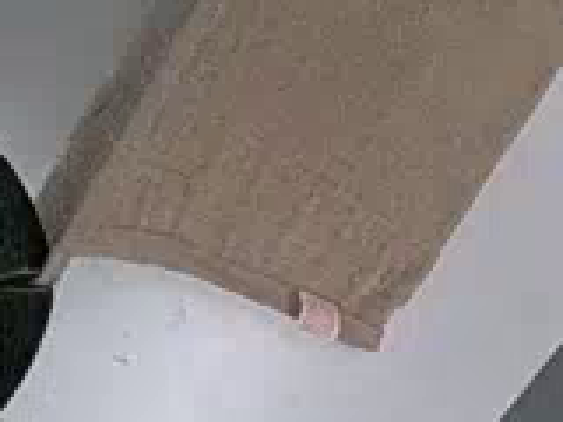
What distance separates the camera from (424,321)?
1.492 feet

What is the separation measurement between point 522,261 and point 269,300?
0.581 ft

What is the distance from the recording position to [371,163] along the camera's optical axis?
15.44 inches

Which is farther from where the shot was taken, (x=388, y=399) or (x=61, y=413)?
(x=388, y=399)

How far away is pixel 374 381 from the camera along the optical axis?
1.491ft

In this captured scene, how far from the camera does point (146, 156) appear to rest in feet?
1.110

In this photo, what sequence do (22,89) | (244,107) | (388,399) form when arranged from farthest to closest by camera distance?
1. (388,399)
2. (244,107)
3. (22,89)

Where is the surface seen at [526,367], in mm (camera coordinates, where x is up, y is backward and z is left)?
(-107, -509, -167)

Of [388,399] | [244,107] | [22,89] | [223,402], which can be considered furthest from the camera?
[388,399]

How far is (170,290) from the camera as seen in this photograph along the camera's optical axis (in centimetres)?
37.4

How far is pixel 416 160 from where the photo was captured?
1.327 feet

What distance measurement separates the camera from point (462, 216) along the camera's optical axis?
0.434m

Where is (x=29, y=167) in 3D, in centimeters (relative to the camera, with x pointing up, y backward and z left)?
(1.8, -32.6, 10.5)

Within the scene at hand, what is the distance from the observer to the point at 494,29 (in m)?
0.396

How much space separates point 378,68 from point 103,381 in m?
0.204

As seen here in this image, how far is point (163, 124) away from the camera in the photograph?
338 mm

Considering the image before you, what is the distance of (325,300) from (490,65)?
0.151 meters

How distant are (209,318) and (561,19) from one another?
0.800 ft

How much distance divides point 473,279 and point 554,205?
0.069 metres

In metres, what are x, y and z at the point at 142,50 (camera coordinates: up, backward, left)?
(0.066, -0.327, 0.058)

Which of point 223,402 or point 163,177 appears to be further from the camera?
point 223,402

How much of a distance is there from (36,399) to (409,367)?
220 millimetres
